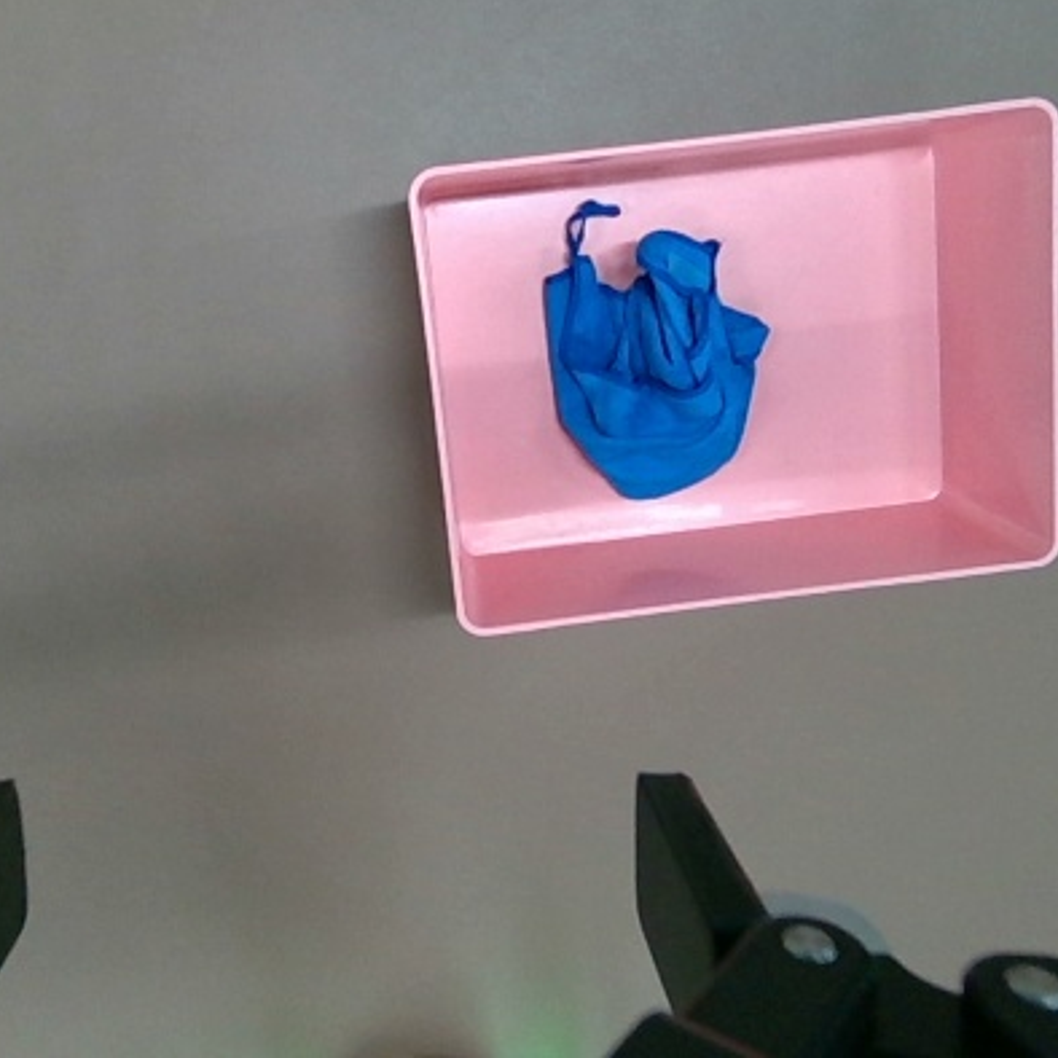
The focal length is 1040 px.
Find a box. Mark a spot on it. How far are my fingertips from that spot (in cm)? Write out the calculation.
Where the fingertips would meet: at (330, 796), depth ≈ 16.4 cm
Box: at (890, 245), depth ≈ 60.5 cm
Forward = object depth - fingertip depth = 60.5 - 16.4 = 44.1 cm
Right of the fingertips ≈ 29.9 cm
Down from the fingertips ≈ -16.1 cm
Straight-line distance = √(forward² + right² + down²) = √(44.1² + 29.9² + (-16.1)²) = 55.7 cm
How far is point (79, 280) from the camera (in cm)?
60.5
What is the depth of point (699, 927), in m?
0.116
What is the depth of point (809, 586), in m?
0.556
